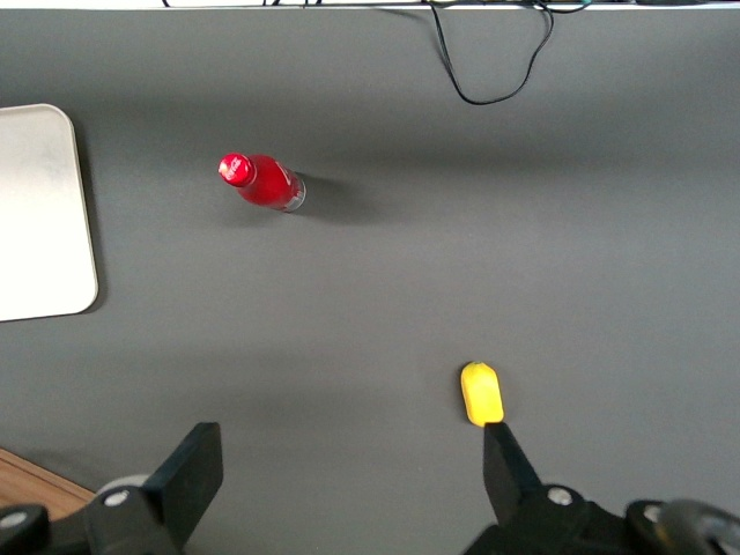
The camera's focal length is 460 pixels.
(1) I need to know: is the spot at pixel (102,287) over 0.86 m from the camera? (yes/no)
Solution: No.
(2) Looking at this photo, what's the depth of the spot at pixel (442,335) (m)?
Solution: 0.615 m.
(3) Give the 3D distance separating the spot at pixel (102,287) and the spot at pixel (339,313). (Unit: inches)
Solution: 12.5 in.
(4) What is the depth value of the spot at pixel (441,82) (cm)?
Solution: 58.5 cm.
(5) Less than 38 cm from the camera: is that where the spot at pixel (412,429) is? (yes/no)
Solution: No.
